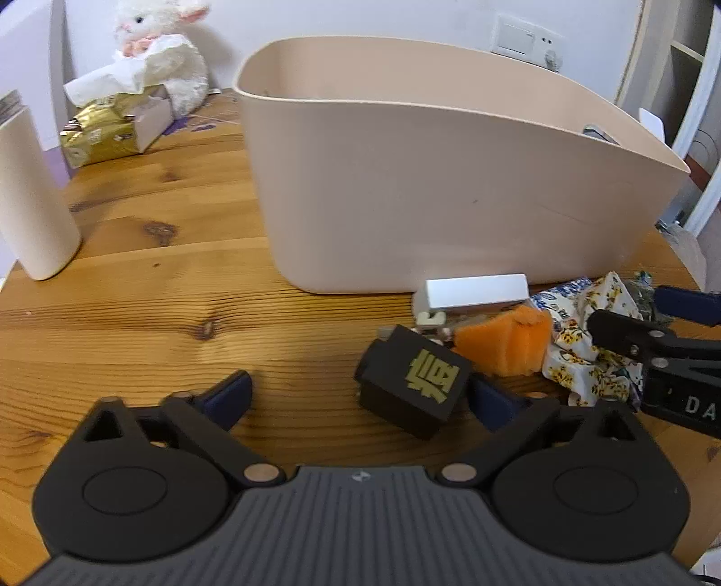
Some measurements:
Is the camera closer to the spot at (563, 366) than to the plush lamb located at (167, 50)?
[A] Yes
[B] No
Answer: A
Distance from the gold tissue pack located at (99, 131) to the white box located at (478, 291)?
[A] 12.5 cm
[B] 6.7 cm
[C] 23.4 cm
[D] 43.8 cm
Answer: D
What's the depth of the floral cloth located at (581, 356) in this frame?
[A] 6.9 cm
[B] 21.1 cm
[C] 10.0 cm
[D] 14.5 cm
Answer: D
Tell me: the large beige bin located at (428, 180) or the gold tissue pack located at (99, 131), which is nearer the camera?
[A] the large beige bin
[B] the gold tissue pack
Answer: A
Camera distance of the wooden table located at (158, 316)?
[A] 27.4 cm
[B] 42.5 cm
[C] 11.4 cm
[D] 17.7 cm
Answer: D
